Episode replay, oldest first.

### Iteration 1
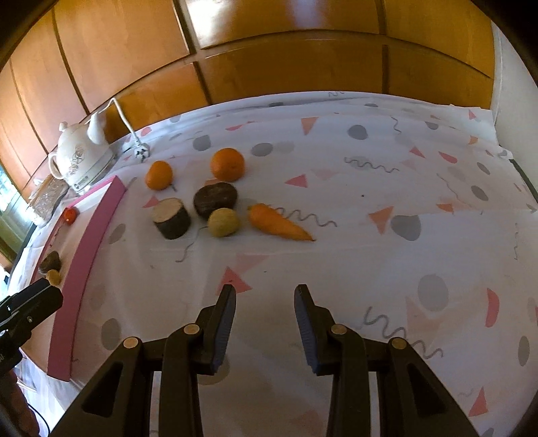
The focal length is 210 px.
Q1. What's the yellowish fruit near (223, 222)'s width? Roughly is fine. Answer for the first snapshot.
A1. It measures about 3 cm.


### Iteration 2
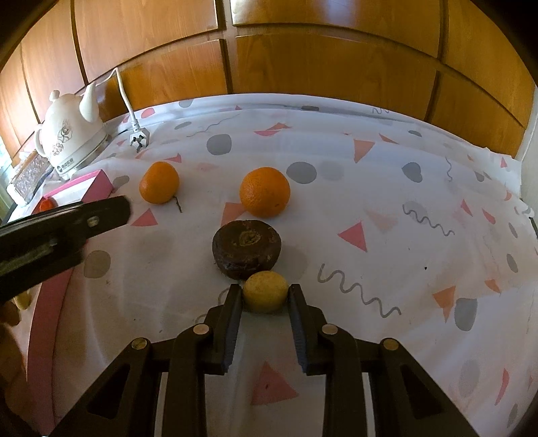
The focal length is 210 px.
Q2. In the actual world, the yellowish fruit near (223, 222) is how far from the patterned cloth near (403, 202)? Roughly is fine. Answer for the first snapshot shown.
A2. Around 17 cm.

